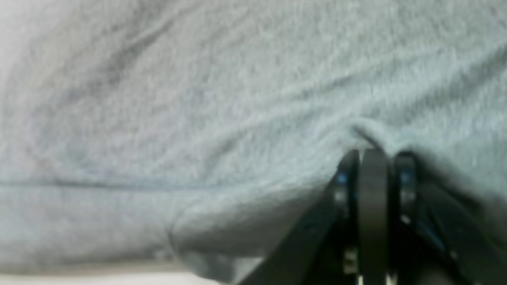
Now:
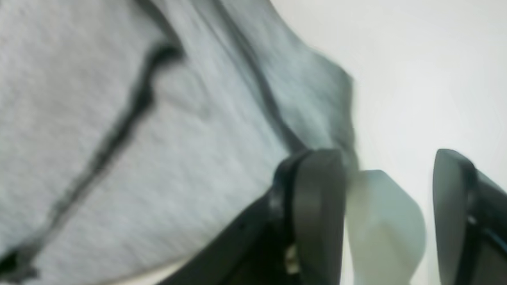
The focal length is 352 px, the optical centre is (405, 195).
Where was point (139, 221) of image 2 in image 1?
[418, 76]
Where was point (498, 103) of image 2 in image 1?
out of view
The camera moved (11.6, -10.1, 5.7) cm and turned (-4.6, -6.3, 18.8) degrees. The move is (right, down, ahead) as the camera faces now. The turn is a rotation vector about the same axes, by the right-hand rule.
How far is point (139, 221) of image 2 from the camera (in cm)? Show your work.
Match in image 1: (418, 76)
Lens distortion: small
With the camera's turn undone = (418, 76) rotated by (4.6, 6.3, -18.8) degrees = (412, 39)
Shift in x = 412 - 139 = 273 px
Pixels from centre = 412 - 405 = 7 px
Depth = (focal length * move right - pixels from centre * move ahead) / shift = (352 * 11.6 - 7 * 5.7) / 273 = (4083.2 - 39.9) / 273 = 4043.3 / 273 = 14.8 cm
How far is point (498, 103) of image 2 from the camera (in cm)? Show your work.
Match in image 1: out of view, so can't triangulate
Depth by eye ≈ 12.3 cm
